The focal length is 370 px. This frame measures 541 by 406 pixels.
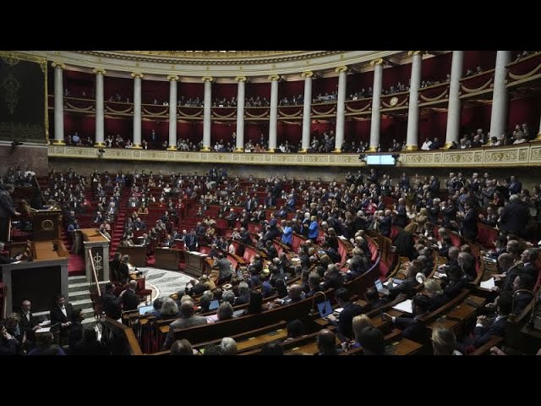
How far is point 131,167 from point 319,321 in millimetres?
24469

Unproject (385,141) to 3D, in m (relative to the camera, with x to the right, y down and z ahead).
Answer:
(7.83, -4.16, 24.95)

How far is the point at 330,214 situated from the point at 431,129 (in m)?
12.8

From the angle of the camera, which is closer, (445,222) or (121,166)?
(445,222)

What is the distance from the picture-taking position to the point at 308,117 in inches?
992

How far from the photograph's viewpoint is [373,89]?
75.9 ft

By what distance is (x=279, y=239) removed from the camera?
1356 cm

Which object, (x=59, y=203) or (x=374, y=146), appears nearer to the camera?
(x=59, y=203)

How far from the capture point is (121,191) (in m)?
21.6

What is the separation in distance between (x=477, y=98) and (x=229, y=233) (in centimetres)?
1304

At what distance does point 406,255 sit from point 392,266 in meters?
0.48

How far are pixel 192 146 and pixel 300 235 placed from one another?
1738 centimetres

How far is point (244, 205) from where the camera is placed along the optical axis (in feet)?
61.6

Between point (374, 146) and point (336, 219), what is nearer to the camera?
point (336, 219)

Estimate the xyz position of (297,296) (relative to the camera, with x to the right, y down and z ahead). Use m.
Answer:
(0.42, 1.42, 5.61)

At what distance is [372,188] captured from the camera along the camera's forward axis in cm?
1574

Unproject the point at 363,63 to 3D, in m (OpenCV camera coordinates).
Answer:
(5.93, -8.88, 23.34)

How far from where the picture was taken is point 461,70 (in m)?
17.3

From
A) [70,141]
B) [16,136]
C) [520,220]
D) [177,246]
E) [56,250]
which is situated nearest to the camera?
[520,220]

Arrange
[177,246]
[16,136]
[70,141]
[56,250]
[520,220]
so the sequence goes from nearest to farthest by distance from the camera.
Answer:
[520,220] → [56,250] → [177,246] → [16,136] → [70,141]

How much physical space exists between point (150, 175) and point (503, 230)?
69.8ft

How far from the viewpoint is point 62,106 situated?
25.1 meters

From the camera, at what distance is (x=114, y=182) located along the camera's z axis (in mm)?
22922
